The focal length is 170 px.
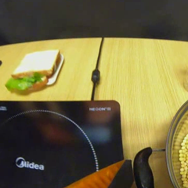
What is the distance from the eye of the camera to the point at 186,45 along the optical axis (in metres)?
0.462

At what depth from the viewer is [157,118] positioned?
286 mm

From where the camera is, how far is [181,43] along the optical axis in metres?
0.475

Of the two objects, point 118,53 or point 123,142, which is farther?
point 118,53

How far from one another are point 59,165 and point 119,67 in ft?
0.989

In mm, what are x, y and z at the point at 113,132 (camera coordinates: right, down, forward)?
(25, 62, 227)

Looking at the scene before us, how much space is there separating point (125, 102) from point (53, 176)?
0.214m

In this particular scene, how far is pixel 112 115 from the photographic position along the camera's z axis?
250 millimetres

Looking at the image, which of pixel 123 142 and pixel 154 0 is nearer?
pixel 123 142

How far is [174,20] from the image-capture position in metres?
0.459

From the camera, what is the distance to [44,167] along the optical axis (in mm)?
201

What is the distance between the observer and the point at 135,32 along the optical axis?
0.531m

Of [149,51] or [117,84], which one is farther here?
[149,51]

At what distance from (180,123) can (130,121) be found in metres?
0.108

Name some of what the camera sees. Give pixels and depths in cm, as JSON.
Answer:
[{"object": "wooden table", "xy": [145, 73], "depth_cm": 38.2}, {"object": "induction cooktop", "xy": [41, 146], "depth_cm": 22.5}]

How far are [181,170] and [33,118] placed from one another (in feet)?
0.812

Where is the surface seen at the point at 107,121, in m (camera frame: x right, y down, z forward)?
(0.018, 0.047, 0.242)

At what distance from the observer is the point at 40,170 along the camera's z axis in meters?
0.197
